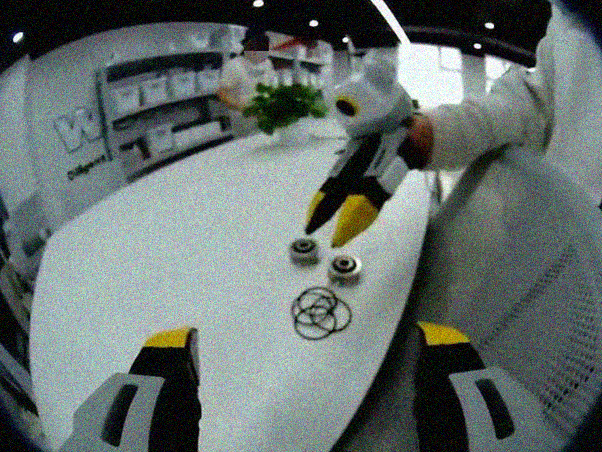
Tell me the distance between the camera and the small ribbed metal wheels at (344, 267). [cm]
Approx. 25.5 centimeters.
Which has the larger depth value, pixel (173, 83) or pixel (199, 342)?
Pixel (173, 83).
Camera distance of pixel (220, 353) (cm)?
Approx. 18.7 centimeters.
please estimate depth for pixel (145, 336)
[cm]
Approx. 19.7 centimeters.
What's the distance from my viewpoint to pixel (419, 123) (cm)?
Approx. 20.0 centimeters.
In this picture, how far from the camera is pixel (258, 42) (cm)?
Approx. 126.5 centimeters.
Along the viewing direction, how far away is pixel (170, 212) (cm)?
Approx. 48.6 centimeters.
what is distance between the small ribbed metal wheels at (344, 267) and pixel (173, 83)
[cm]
Approx. 241.0 centimeters.
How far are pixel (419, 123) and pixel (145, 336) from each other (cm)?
Approx. 40.6 centimeters.
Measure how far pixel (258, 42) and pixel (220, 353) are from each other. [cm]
Approx. 191.8 centimeters.
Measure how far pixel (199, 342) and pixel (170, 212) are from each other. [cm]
Approx. 39.4 centimeters.
